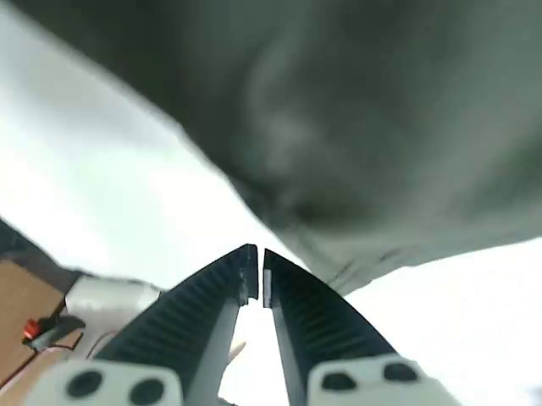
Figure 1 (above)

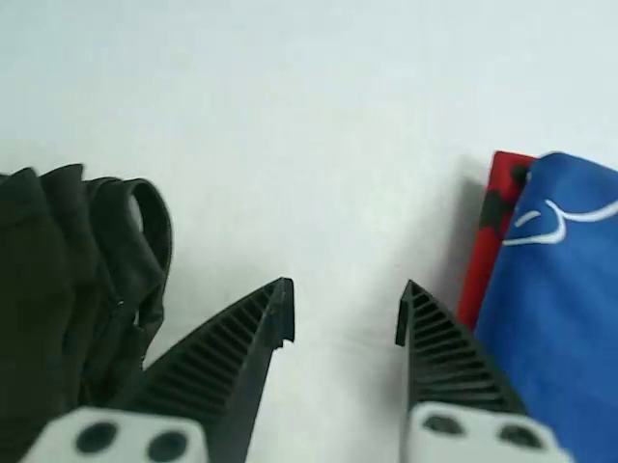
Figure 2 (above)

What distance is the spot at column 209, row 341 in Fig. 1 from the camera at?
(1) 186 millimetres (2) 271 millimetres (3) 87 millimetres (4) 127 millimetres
3

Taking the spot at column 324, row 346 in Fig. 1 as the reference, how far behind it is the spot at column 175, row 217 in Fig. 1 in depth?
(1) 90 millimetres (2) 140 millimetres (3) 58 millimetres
1

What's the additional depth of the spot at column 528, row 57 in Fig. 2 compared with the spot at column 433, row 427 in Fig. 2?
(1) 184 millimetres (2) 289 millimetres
1

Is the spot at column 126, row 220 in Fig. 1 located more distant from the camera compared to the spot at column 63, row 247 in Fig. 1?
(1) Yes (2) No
2

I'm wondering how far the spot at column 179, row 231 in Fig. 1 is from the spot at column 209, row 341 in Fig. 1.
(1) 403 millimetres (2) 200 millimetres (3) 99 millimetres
3

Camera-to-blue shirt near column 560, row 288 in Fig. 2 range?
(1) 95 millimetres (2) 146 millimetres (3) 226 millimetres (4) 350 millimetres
2

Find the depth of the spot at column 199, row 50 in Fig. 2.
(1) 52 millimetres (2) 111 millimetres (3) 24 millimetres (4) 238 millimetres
4

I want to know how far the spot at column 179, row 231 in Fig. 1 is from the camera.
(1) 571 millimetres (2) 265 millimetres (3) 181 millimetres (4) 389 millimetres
3

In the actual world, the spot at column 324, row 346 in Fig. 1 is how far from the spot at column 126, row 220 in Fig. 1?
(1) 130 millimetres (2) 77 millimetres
1

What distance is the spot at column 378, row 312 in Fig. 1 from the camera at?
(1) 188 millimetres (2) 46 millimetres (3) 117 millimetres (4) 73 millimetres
1

